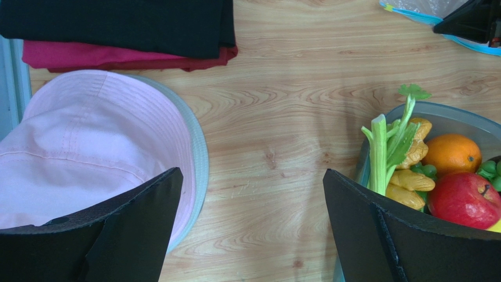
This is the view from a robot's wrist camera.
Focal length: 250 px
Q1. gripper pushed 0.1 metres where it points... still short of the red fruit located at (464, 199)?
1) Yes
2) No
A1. 2

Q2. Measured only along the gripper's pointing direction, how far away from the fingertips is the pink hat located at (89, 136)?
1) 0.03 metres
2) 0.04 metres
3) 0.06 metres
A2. 3

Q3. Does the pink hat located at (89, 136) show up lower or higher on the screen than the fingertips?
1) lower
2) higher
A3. 2

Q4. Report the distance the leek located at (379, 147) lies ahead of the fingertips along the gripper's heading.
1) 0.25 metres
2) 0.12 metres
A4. 2

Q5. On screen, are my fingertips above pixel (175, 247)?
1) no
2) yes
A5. 2

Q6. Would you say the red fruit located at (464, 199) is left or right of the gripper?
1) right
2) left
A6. 1

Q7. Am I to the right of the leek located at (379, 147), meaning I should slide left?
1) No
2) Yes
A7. 1

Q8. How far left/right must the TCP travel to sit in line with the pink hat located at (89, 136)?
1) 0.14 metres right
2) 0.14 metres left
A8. 2

